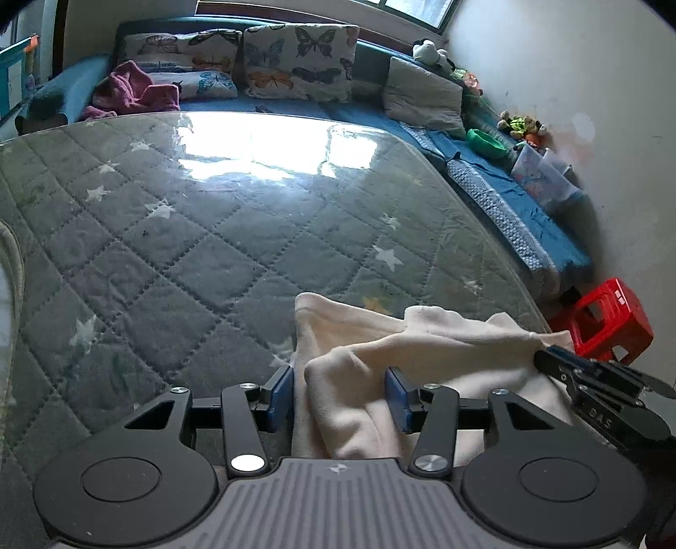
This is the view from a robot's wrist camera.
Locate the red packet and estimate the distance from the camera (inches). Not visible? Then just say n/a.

n/a

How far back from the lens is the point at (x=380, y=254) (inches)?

10 in

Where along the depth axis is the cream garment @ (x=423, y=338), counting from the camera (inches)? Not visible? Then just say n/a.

7 in

